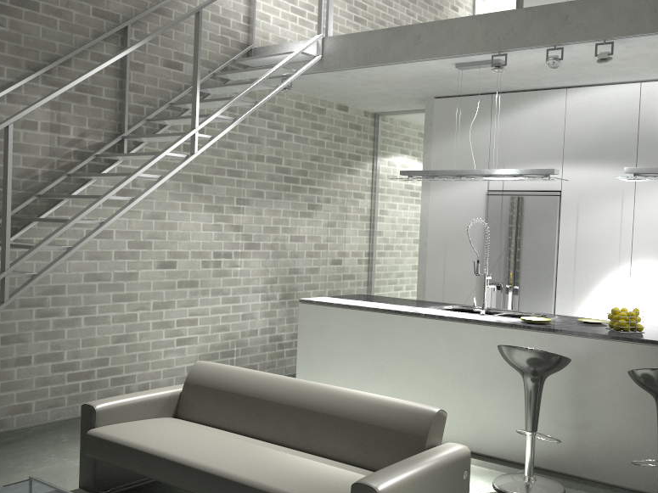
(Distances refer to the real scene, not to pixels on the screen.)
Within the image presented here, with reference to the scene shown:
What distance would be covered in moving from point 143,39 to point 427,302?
3133 mm

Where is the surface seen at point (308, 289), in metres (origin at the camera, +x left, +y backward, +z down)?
(0.22, -8.24, 0.47)

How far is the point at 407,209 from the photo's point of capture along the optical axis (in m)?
8.77

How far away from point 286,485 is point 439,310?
280 cm

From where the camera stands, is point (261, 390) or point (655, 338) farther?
point (655, 338)

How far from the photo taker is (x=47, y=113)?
576 centimetres

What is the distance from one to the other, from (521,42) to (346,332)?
2629 mm

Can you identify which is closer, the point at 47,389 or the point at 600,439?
the point at 600,439

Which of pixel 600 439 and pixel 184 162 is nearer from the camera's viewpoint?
pixel 600 439

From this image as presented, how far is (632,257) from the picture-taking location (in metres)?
6.53

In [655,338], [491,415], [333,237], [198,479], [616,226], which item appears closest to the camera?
[198,479]

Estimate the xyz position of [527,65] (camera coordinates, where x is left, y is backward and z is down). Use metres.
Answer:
(-1.64, -6.17, -1.49)

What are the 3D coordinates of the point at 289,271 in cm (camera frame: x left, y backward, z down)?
(41, -799, 26)

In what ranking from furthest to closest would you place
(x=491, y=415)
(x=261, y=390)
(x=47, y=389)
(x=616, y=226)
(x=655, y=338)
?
(x=616, y=226)
(x=47, y=389)
(x=491, y=415)
(x=655, y=338)
(x=261, y=390)

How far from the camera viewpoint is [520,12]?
561 centimetres

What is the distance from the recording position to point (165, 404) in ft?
15.4

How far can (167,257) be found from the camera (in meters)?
6.71

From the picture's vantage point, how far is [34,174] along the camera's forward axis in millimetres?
5697

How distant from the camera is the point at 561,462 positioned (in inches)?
196

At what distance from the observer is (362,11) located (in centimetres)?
877

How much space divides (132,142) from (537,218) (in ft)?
12.2

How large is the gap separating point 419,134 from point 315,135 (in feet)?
4.21

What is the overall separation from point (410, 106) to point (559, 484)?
4.91m
